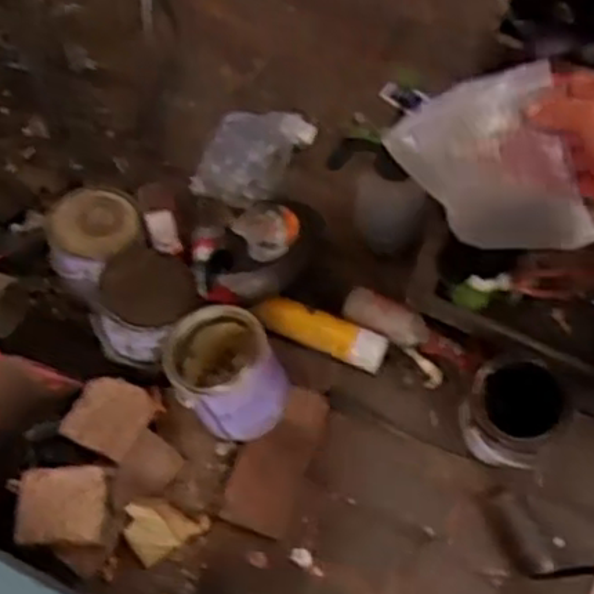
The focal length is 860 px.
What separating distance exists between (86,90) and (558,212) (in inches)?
49.25

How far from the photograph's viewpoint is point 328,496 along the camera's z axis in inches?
53.49

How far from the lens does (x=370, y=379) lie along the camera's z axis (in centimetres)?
143.1

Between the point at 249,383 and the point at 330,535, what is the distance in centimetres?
27.9

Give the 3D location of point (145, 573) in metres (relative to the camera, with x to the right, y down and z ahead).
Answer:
(-0.218, 0.398, 1.270)

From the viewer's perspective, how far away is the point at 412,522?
1.38m

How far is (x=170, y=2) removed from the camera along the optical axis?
5.488 feet

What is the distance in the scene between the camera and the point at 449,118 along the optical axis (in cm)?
52.5

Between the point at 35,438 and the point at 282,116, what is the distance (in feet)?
2.39

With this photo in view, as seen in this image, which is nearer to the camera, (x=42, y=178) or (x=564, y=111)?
(x=564, y=111)

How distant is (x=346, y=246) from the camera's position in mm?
1485

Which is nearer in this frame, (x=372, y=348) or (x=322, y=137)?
(x=372, y=348)

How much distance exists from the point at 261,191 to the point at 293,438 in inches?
17.82

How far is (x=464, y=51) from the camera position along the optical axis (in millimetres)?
1784

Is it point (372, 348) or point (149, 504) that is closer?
point (149, 504)

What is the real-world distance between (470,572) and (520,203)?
905mm

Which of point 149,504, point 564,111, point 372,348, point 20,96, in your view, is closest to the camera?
point 564,111

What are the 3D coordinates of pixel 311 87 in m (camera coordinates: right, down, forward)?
(0.028, -0.405, 1.640)

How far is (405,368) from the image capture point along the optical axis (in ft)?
4.74

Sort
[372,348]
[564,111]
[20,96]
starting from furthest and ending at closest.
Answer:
1. [20,96]
2. [372,348]
3. [564,111]

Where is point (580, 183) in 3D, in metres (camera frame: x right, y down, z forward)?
(0.177, -0.071, 0.531)

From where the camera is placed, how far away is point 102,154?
155.3cm

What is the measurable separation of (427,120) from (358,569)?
946 mm
